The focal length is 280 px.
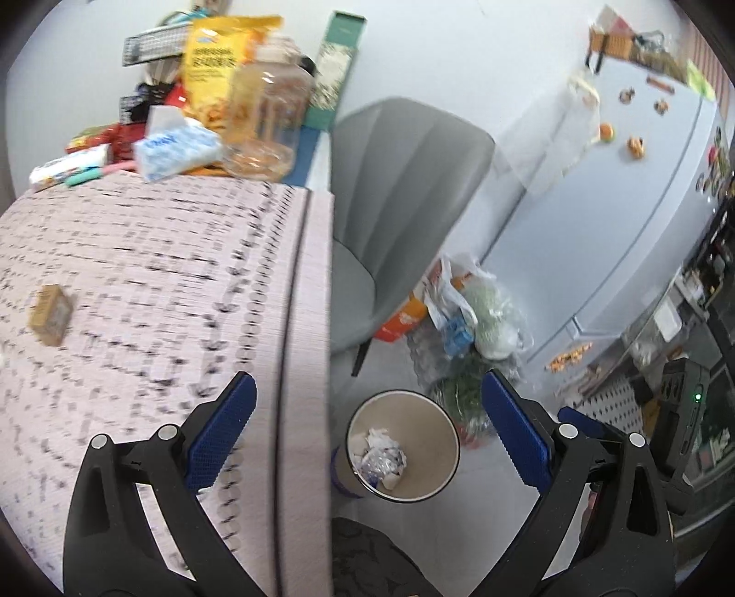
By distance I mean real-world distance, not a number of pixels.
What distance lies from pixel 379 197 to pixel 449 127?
262mm

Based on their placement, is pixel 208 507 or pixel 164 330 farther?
pixel 164 330

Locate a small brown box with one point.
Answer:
(50, 315)

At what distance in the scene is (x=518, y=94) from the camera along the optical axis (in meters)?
0.647

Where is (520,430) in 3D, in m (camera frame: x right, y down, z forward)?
(0.050, 0.044, 0.074)

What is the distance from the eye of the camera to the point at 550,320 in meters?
0.776

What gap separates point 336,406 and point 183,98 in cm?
101.5

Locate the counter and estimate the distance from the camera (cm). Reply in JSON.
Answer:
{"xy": [152, 294], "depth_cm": 20.1}

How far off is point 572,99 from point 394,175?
731mm

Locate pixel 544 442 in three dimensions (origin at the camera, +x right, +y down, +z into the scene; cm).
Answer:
(5.2, 4.3, 6.2)

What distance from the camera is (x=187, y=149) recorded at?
12.96 inches

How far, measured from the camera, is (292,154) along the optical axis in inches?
15.84

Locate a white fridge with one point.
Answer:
(633, 193)

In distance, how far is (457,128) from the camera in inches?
21.32

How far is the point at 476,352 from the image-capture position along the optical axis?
2.910 feet

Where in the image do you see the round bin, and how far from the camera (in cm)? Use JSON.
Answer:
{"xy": [448, 464], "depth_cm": 50.3}

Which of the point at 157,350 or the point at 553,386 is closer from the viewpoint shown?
the point at 157,350

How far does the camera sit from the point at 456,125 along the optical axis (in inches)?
21.65

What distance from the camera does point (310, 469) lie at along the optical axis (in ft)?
0.511

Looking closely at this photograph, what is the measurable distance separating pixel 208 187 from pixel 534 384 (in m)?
1.145

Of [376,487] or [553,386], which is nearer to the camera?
[376,487]
